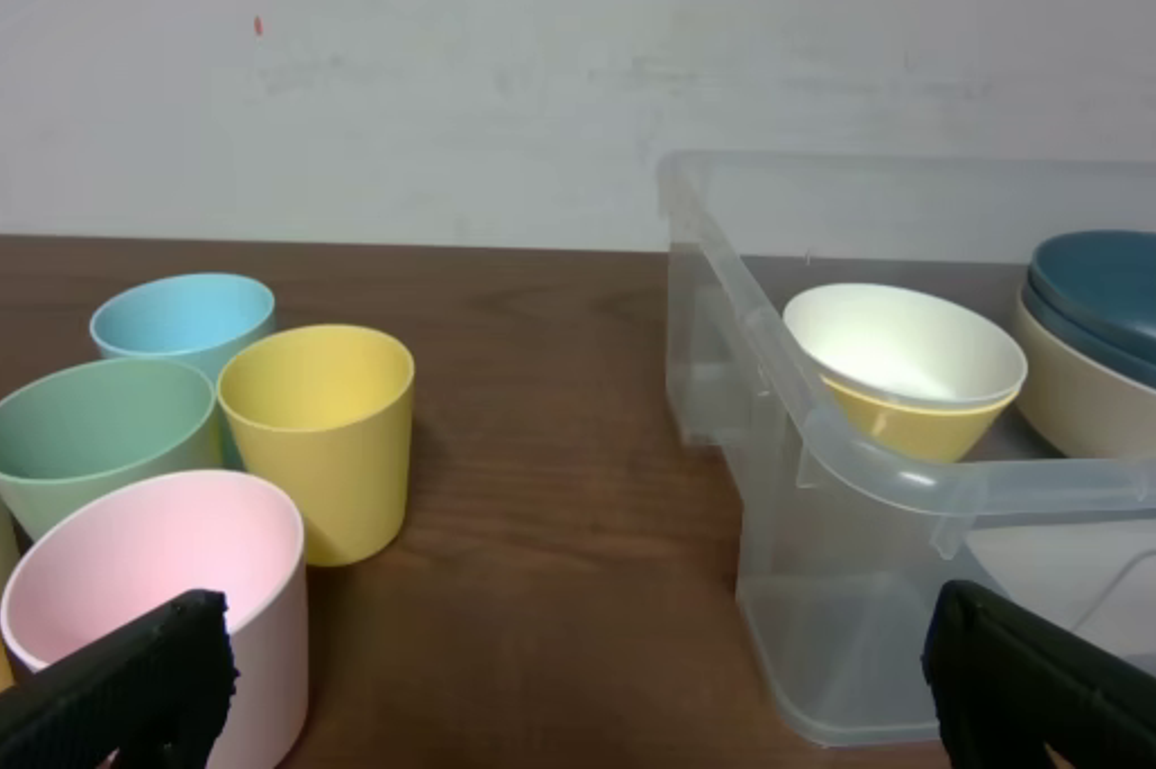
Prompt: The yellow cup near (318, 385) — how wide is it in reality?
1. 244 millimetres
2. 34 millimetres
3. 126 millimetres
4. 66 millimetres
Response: 4.

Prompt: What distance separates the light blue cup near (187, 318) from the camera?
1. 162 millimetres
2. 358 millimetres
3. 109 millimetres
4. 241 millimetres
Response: 2.

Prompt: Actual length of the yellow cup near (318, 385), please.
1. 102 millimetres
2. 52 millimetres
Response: 1.

